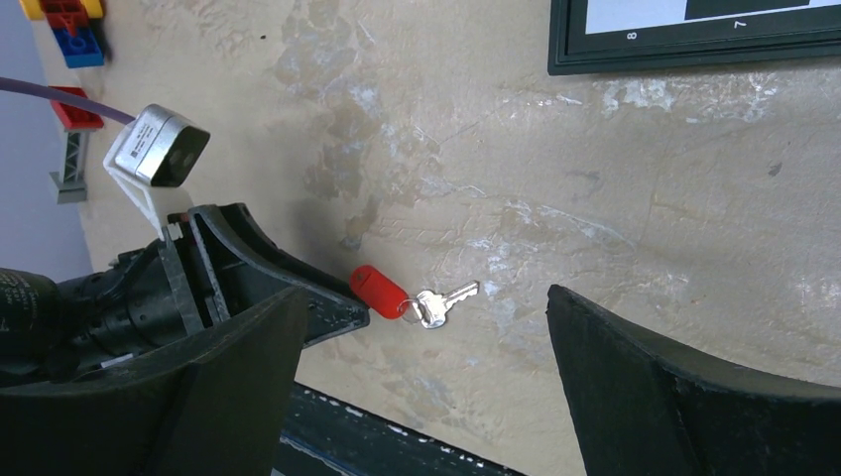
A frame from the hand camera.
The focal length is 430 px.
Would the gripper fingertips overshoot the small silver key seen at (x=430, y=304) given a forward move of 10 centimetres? Yes.
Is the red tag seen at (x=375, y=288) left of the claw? Yes.
